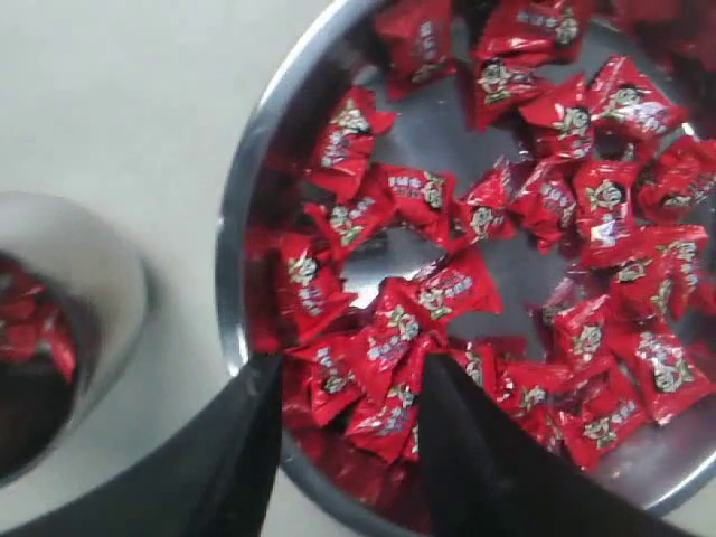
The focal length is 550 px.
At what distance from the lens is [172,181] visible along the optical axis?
0.21m

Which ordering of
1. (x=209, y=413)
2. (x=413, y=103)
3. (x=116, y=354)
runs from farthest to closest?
(x=413, y=103)
(x=116, y=354)
(x=209, y=413)

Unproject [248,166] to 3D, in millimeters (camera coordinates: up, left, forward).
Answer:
(25, 34, 174)

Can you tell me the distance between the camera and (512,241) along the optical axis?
0.23 m

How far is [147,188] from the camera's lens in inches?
8.10

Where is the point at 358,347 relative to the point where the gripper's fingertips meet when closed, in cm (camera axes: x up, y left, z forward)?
(-0.7, -0.1, 8.8)

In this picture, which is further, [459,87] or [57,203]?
[459,87]

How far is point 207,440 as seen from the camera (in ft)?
0.26

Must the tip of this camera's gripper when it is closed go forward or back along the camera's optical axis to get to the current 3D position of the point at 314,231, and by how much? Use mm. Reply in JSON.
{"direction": "forward", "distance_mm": 82}

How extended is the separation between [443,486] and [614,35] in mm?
197

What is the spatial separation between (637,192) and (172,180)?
0.18 metres

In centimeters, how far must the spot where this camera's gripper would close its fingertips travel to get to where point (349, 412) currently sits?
10.3

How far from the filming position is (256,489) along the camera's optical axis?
0.305ft

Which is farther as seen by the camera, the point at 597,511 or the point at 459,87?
the point at 459,87

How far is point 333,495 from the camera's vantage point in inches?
7.63

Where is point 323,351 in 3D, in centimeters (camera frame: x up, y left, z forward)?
(-4.0, 1.2, 20.7)

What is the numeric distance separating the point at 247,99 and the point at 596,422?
192mm

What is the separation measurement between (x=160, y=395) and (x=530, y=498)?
18.4 centimetres

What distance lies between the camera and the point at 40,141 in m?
0.20

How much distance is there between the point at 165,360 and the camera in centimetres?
21.8

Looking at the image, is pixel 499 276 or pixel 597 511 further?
pixel 499 276

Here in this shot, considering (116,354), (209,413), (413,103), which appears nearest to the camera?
(209,413)

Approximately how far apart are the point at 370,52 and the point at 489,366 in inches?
5.10

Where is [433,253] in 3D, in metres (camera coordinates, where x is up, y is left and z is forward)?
(-0.003, -0.032, 0.227)

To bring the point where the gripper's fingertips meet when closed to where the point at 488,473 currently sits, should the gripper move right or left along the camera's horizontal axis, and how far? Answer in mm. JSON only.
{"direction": "right", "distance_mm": 18}

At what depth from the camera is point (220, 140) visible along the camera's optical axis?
0.21 meters

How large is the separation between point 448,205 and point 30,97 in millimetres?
153
